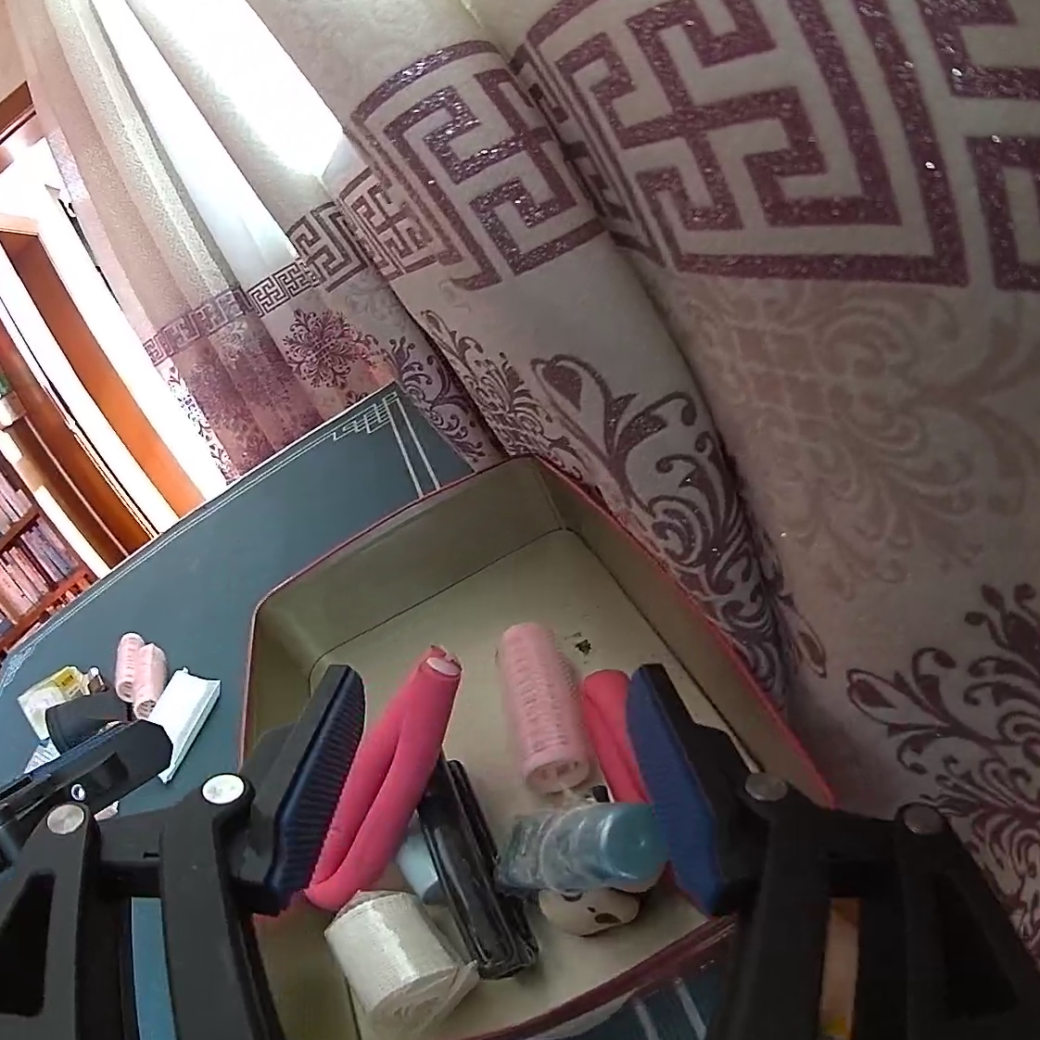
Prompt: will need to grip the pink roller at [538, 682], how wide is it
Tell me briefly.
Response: Best guess: 2.7 cm.

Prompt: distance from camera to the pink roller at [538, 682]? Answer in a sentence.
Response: The depth is 21.5 cm.

